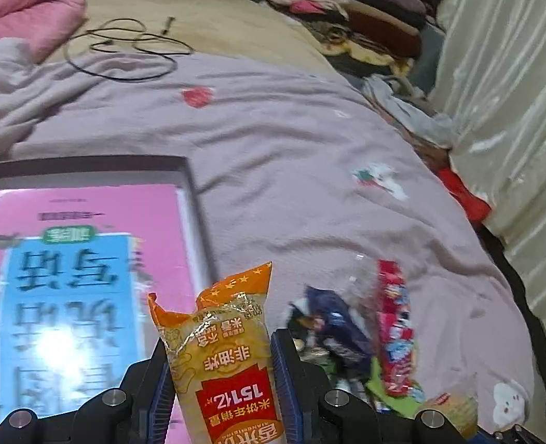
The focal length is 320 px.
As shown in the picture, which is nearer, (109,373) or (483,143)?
(109,373)

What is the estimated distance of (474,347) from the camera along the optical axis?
312mm

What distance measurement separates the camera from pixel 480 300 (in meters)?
0.373

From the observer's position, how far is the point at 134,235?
257mm

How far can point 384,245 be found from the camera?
340 millimetres

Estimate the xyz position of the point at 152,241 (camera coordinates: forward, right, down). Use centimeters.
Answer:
(26.0, -10.3, 1.6)

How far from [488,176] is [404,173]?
119.1 centimetres

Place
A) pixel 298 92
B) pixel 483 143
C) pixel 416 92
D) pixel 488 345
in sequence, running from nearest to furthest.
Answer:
pixel 488 345, pixel 298 92, pixel 483 143, pixel 416 92

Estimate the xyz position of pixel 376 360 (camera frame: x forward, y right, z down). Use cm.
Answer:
(24.6, 9.1, 11.5)

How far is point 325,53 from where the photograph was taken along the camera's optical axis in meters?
1.462

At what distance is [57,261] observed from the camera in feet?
0.702

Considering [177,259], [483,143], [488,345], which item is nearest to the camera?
[177,259]

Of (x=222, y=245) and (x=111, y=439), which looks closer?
(x=111, y=439)

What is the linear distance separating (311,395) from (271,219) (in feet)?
0.828

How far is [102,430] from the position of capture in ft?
0.180

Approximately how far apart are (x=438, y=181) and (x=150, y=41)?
2.274 feet

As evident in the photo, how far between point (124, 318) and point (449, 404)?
0.222 metres

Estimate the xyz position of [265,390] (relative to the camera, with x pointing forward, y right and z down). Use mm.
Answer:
(96, -1, 55)

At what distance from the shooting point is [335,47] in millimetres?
1450

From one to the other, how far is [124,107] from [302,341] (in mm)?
373

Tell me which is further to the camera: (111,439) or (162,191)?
(162,191)

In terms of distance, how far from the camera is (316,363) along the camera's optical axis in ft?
0.732

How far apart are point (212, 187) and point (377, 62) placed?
1603 millimetres
